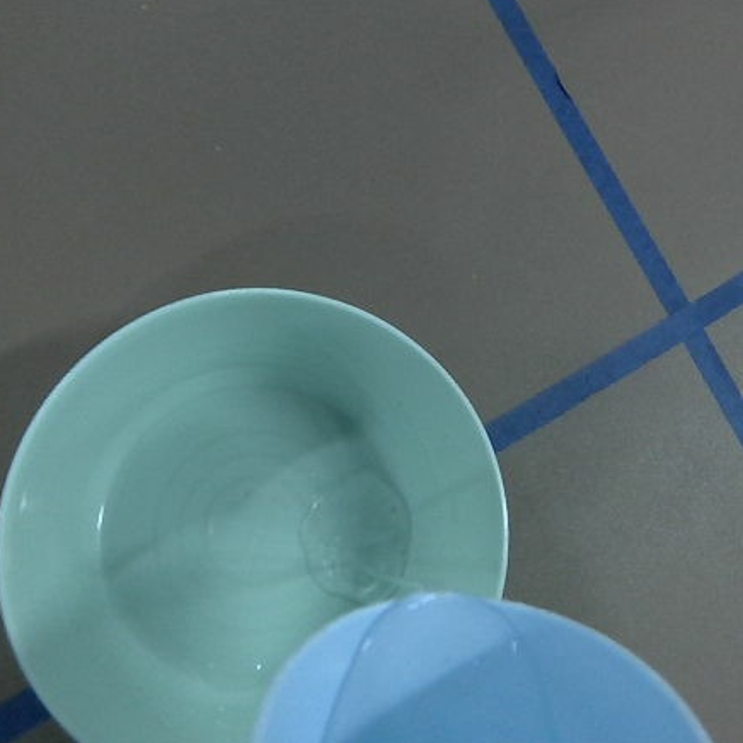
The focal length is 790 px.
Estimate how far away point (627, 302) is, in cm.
27.1
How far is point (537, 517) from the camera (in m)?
0.25
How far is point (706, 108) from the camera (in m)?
0.29
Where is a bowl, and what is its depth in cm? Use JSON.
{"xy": [152, 469], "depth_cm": 22.1}
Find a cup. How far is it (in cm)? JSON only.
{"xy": [478, 699], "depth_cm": 17.5}
